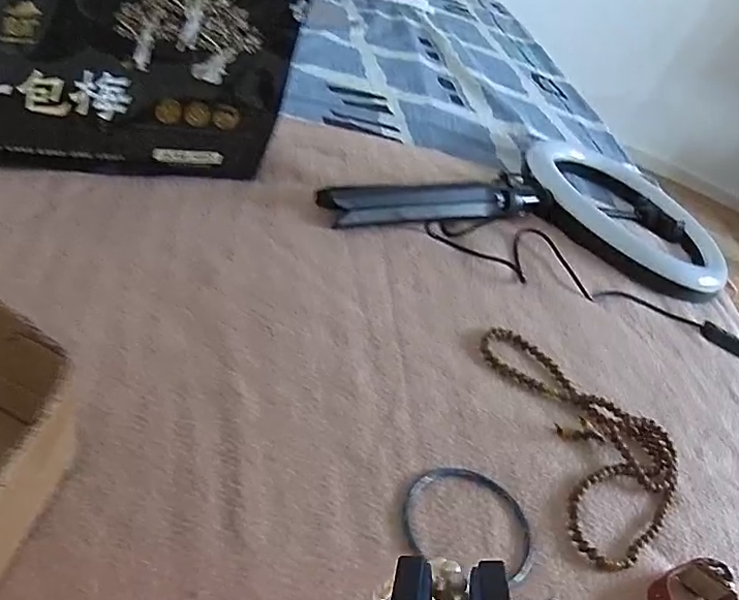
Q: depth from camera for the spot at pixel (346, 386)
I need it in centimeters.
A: approx. 34.2 cm
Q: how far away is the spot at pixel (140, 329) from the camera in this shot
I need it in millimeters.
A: approx. 324 mm
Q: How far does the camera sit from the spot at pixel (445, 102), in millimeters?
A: approx. 755 mm
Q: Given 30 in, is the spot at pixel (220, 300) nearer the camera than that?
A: yep
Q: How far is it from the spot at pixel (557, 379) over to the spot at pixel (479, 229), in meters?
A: approx. 0.160 m
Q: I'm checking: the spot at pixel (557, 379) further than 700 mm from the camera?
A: nope
